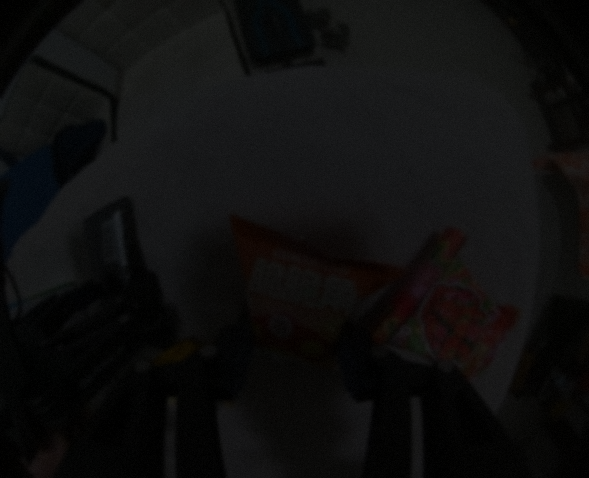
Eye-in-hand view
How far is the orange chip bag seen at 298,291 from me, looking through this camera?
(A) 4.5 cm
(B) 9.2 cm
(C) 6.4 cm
(B)
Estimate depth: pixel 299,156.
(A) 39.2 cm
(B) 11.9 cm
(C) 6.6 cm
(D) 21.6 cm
(B)
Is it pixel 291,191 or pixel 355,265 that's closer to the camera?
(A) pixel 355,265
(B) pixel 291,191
(A)
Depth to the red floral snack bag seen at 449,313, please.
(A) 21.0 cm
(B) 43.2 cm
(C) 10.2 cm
(C)
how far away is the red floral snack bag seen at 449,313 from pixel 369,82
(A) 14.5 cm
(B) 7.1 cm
(A)
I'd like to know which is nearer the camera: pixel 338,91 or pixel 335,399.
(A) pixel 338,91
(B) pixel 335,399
(A)
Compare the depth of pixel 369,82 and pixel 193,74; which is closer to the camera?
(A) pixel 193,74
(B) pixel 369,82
(B)
